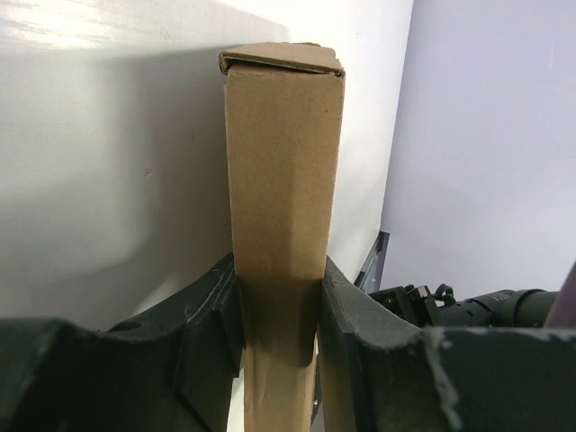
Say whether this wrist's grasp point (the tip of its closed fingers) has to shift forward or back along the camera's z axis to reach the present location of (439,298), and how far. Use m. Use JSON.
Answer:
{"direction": "forward", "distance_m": 0.188}

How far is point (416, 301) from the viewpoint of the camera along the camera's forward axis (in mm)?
295

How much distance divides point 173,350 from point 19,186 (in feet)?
0.21

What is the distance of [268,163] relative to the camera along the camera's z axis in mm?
100

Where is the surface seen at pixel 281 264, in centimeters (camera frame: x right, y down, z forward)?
(-0.3, 1.4, 11.3)

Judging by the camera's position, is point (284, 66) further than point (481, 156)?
No

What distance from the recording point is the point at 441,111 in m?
0.73

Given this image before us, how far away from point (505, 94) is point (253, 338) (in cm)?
75.4

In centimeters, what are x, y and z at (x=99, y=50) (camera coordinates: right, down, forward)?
(-5.7, -5.0, 10.3)

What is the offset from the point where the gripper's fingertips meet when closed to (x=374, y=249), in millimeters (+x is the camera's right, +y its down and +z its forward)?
(198, 54, 670)

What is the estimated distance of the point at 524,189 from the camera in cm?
71.6

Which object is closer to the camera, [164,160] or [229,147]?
[229,147]

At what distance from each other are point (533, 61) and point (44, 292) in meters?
0.81

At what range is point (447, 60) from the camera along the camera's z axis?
0.70 meters

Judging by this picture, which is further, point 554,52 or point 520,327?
point 554,52

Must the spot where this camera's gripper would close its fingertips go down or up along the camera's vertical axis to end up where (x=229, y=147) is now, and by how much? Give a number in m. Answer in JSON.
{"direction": "up", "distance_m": 0.036}

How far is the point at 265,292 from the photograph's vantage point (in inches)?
4.61

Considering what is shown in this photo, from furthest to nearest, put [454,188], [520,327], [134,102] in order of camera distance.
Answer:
1. [454,188]
2. [520,327]
3. [134,102]

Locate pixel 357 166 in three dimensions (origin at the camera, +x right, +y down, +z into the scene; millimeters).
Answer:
(87, -69, 466)

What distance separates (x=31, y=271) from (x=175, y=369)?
0.06 metres

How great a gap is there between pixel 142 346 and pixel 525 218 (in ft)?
2.79

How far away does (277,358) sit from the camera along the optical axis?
0.13 meters

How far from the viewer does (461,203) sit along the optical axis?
0.78m

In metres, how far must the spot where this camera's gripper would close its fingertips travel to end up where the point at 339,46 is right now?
0.23

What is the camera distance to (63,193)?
0.334 ft

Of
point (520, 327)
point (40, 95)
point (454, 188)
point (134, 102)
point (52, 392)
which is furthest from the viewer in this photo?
point (454, 188)

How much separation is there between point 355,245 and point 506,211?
40.3 centimetres
